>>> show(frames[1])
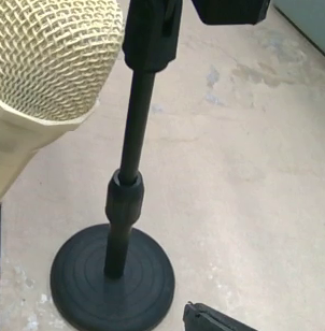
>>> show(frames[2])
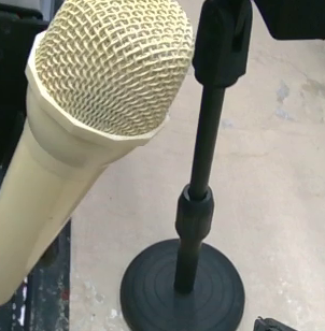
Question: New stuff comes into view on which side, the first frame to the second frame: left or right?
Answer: left

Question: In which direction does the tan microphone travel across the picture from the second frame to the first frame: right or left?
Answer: left

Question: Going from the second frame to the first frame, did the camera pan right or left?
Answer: right

